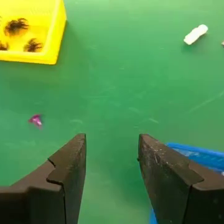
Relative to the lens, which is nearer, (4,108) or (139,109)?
(139,109)

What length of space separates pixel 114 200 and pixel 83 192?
4.3cm

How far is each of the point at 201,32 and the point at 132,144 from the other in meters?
0.182

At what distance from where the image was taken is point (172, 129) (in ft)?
0.904

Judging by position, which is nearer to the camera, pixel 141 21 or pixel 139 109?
pixel 139 109

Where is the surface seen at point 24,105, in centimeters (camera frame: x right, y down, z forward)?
(-14.1, -1.1, 31.9)

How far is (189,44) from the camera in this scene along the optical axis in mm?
293

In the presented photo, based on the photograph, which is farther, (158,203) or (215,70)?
(215,70)

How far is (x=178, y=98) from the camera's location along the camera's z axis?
283 mm

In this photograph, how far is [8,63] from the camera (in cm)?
34.2

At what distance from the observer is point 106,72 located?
30.8 cm

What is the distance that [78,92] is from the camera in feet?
1.012

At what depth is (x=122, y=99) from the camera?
29.5cm

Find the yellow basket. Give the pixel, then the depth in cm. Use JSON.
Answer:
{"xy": [13, 32], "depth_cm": 34.9}

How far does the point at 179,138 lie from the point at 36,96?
0.726 ft

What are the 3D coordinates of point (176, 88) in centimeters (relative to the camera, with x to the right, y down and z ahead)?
(8.9, -3.2, 28.6)

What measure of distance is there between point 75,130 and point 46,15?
0.209m

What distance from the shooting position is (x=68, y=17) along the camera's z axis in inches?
13.45
